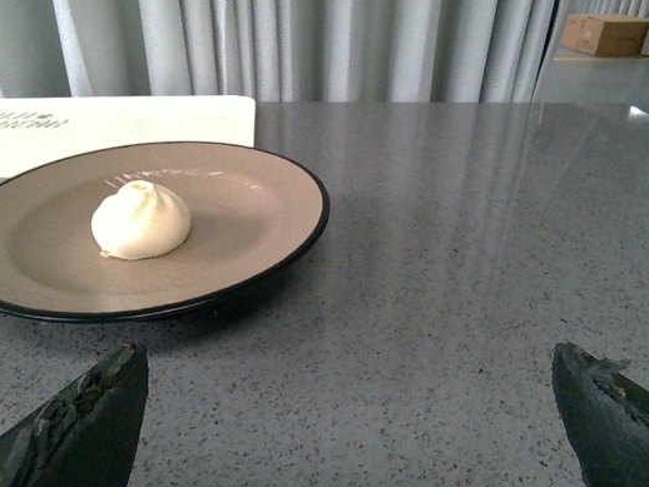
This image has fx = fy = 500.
the spot at 457,453 z distance from camera = 21.8 centimeters
the spot at 358,425 z distance from camera = 22.9 centimeters
the spot at 421,198 z distance from camera = 44.7 centimeters
the spot at 290,155 z distance from camera = 53.0 centimeters
